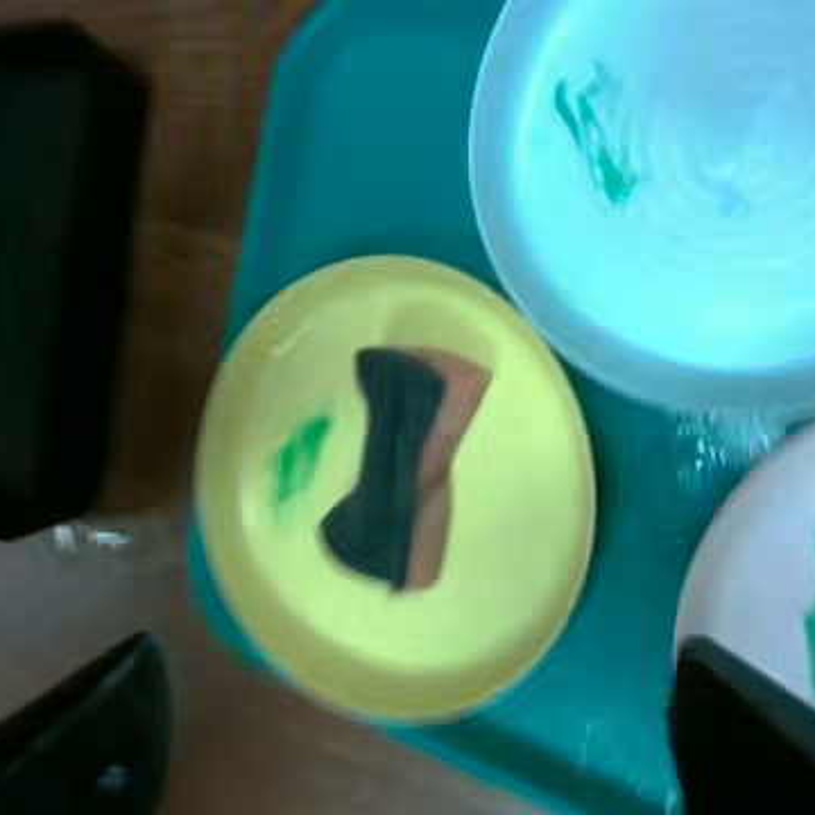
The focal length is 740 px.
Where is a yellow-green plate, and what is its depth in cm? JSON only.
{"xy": [515, 533], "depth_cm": 29.2}
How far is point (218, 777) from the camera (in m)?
0.366
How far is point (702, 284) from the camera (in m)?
0.258
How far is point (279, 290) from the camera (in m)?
0.351
